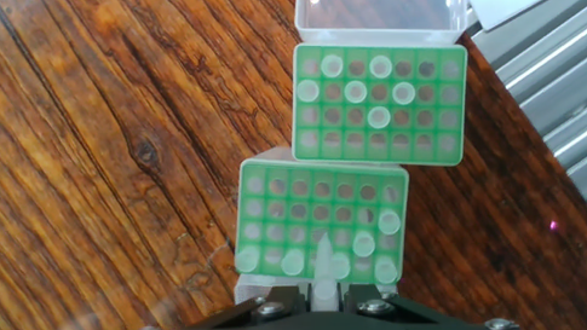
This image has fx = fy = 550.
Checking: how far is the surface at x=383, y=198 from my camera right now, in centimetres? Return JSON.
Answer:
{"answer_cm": 39.7}
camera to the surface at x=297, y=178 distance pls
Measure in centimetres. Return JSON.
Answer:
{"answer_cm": 40.4}
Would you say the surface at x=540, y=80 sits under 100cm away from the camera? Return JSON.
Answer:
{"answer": true}
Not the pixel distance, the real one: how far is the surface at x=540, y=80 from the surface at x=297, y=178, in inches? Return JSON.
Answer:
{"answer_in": 10.7}
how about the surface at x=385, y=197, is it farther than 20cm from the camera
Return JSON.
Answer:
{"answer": true}
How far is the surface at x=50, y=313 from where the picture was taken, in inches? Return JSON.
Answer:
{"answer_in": 23.2}
